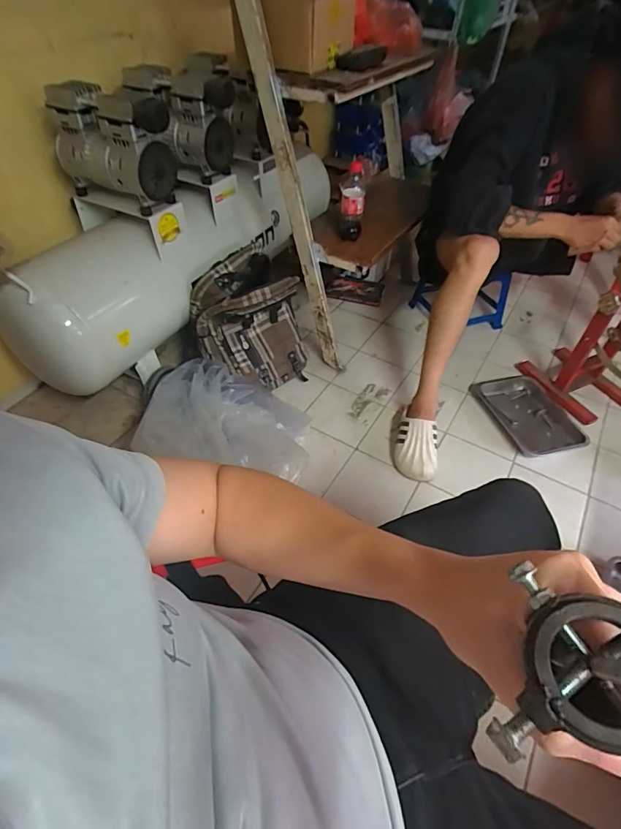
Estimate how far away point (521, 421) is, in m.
1.328
